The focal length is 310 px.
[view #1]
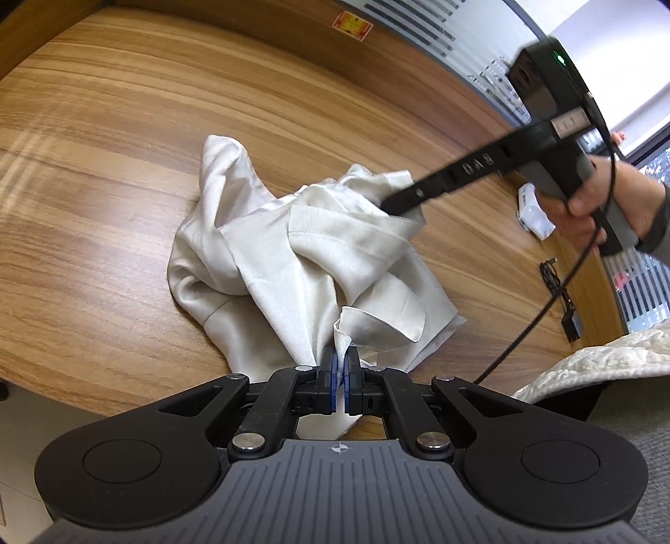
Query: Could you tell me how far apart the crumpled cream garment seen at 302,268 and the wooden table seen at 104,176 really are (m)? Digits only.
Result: 0.175
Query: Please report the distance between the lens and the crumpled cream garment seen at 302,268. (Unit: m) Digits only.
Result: 0.159
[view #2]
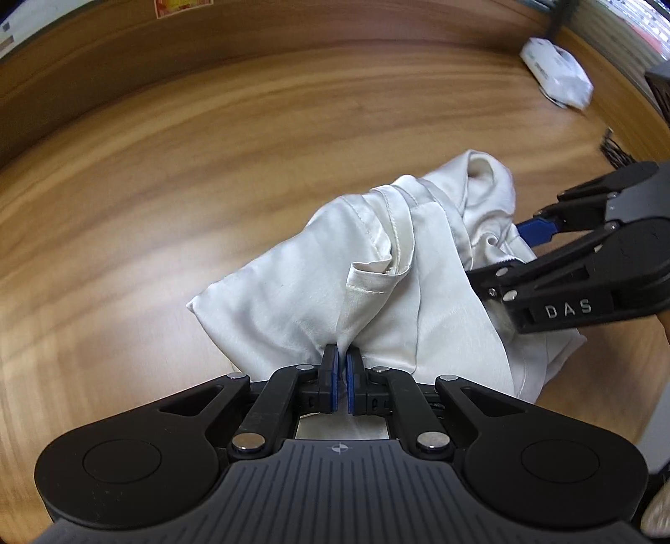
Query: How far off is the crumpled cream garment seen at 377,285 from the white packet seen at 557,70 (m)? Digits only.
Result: 0.548
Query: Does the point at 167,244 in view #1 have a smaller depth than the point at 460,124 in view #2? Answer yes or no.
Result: yes
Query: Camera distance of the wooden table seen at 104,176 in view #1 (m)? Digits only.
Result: 0.179
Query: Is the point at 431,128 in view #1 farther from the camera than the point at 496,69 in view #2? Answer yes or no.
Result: yes
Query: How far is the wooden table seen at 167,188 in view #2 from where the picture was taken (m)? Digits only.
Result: 0.208
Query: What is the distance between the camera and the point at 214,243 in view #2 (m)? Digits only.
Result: 0.196
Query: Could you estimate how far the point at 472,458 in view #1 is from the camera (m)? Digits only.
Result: 0.052
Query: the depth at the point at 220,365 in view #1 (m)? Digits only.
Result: 0.179
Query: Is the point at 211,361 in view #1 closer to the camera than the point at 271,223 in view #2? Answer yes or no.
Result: yes
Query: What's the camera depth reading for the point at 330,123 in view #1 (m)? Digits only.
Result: 0.353
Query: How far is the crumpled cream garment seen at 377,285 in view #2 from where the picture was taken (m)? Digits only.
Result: 0.137
